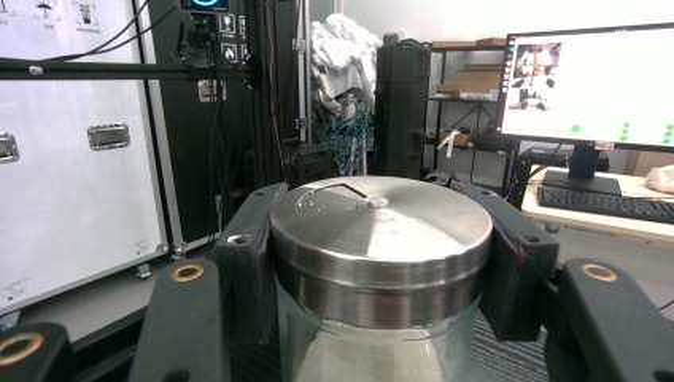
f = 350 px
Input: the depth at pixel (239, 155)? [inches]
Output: 77.6 in, roughly.
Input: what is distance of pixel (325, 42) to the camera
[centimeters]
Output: Estimated at 251.8 cm.
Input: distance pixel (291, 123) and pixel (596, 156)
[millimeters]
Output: 1674 mm
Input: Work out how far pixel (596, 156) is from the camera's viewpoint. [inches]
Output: It's about 46.9 in away.
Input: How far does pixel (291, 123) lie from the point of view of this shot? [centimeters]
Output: Looks like 230.5 cm.
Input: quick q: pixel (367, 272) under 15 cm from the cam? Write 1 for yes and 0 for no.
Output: 1
